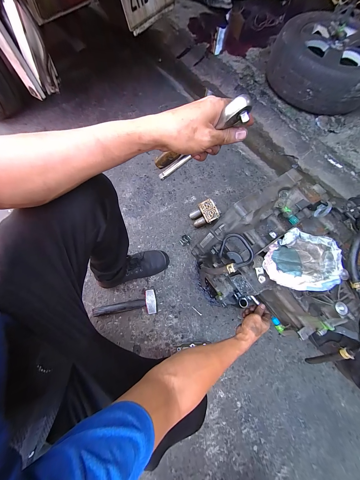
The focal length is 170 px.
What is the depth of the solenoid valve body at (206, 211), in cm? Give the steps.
Edge pixels: (193, 225), (220, 210)
Physical size across the line of sight ≈ 14.4 cm
Size in the image = sqrt((220 - 193)^2 + (225 - 210)^2) = 31 px
Distance from the camera = focal length * physical size / size in the image = 170 * 14.4 / 31 = 79.0 cm
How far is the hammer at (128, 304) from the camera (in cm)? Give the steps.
Edge pixels: (92, 310), (157, 307)
Physical size across the line of sight ≈ 25.8 cm
Size in the image = sqrt((157 - 92)^2 + (310 - 307)^2) = 65 px
Distance from the camera = focal length * physical size / size in the image = 170 * 25.8 / 65 = 67.5 cm
